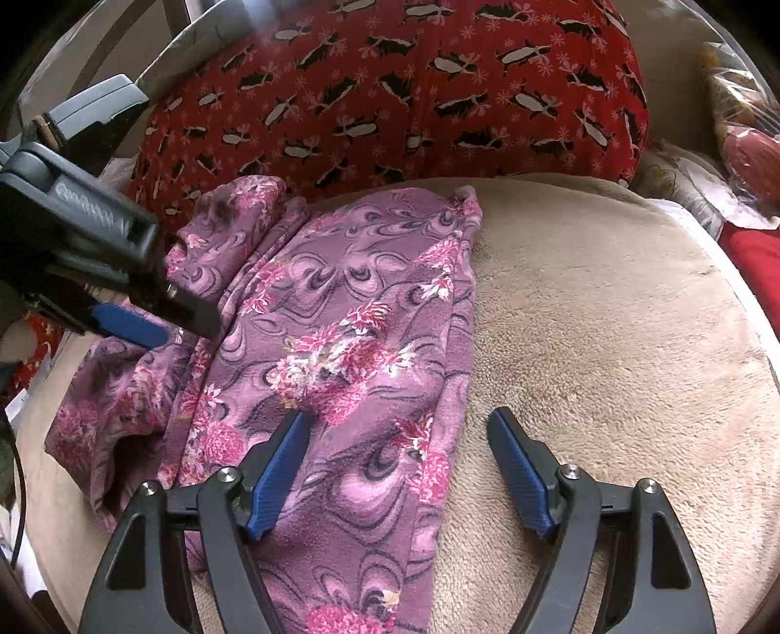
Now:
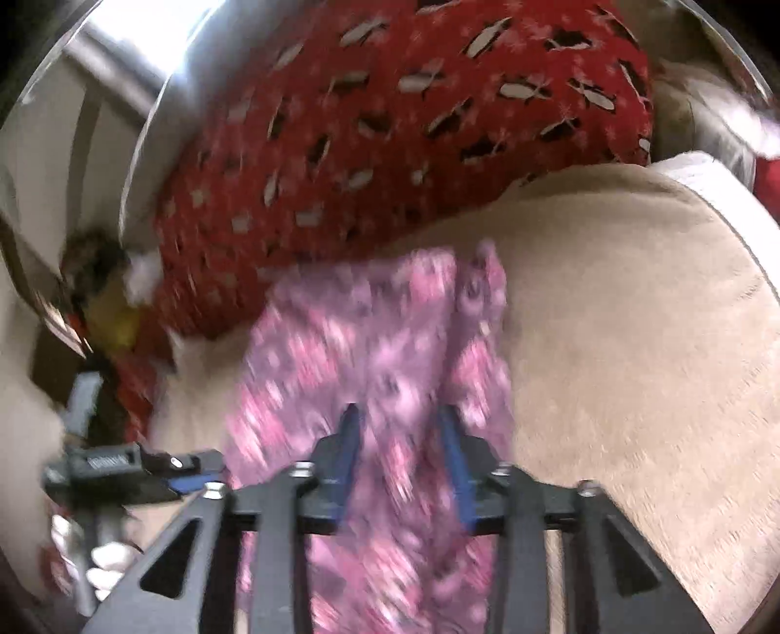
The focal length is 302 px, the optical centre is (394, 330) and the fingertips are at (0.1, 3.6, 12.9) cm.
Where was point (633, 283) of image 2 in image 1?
[601, 244]
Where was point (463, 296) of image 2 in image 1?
[435, 221]
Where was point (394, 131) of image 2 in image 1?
[411, 98]
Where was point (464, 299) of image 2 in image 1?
[435, 223]
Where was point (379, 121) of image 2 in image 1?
[402, 84]
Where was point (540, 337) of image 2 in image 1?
[509, 264]
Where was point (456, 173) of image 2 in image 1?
[448, 153]
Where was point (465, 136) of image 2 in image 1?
[470, 123]
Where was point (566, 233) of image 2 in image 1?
[542, 204]
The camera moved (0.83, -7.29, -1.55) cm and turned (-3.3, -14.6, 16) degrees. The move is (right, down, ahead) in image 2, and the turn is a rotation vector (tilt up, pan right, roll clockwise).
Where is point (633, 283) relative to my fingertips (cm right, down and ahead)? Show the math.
Same point in image 1: (601, 244)
Lens distortion: too large to triangulate
Depth ≈ 12.7 cm
Right of the camera ≈ 13.3 cm
Down from the camera ≈ -2.6 cm
Offset = (right, down, depth) - fingertips = (13.3, -2.6, 12.7) - (0.1, 3.6, 12.9) = (13.2, -6.2, -0.2) cm
If I closed now, would that point be between the fingertips? no
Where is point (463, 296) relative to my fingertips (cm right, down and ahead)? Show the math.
Same point in image 1: (435, 221)
Lens distortion: small
With the camera's turn undone = (435, 221) rotated by (3.3, 14.6, -16) degrees = (481, 175)
Disparity in y = 175 - 296 = -121 px
Pixels from centre = 175 - 330 = -155 px
Depth = (focal length · move down - pixels from centre · move ahead) / disparity = (302 · (-7.29) - (-155) · (-1.55)) / (-121) = (-2201.58 - 240.25) / (-121) = -2441.83 / (-121) = 20.2 cm
Right of the camera = (x - centre x) · depth / focal length = (463 - 394) · 20.2 / 302 = 4.6 cm
Down from the camera = (y - centre y) · depth / focal length = (296 - 330) · 20.2 / 302 = -2.3 cm
Offset = (right, down, depth) - fingertips = (4.6, -2.3, 20.2) - (0.1, 3.6, 12.9) = (4.5, -5.9, 7.3) cm
If I closed now, would that point be between the fingertips? no
